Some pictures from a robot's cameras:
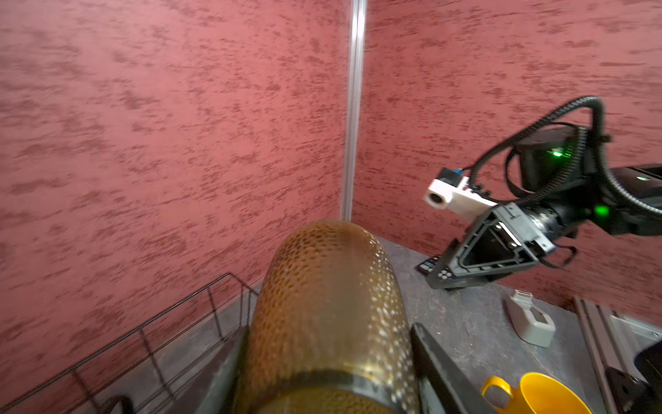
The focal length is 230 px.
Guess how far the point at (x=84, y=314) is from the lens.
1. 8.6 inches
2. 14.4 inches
2
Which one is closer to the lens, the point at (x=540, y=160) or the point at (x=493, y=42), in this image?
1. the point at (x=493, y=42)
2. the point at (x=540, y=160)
2
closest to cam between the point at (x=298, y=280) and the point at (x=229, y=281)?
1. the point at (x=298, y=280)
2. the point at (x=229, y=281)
1
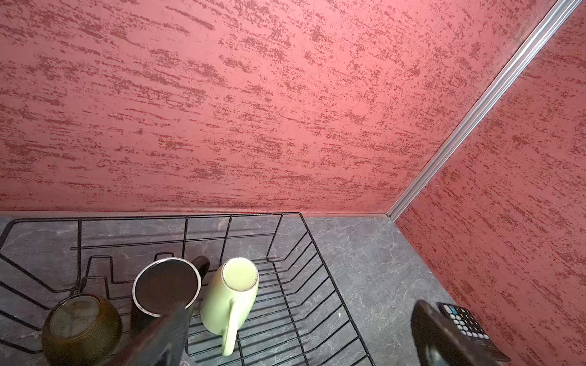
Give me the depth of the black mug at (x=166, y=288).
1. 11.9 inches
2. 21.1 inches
1
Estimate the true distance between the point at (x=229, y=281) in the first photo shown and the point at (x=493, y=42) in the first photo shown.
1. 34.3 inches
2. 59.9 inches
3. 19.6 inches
1
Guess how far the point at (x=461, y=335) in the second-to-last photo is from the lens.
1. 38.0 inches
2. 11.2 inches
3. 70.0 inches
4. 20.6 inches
4
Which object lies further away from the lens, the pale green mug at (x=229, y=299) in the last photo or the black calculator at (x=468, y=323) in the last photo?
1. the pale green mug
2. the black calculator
2
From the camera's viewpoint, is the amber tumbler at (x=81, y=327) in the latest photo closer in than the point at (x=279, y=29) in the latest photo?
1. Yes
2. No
1
